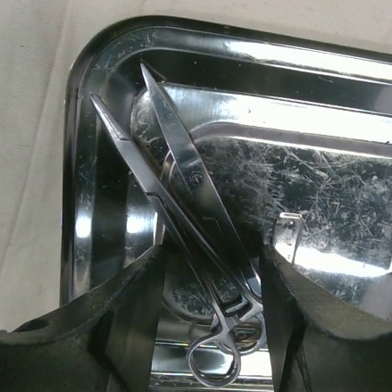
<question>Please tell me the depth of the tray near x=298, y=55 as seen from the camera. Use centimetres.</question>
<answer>13.1 centimetres</answer>
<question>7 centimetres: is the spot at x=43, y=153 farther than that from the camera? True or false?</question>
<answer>True</answer>
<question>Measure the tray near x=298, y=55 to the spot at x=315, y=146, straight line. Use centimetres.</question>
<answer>3.6 centimetres</answer>
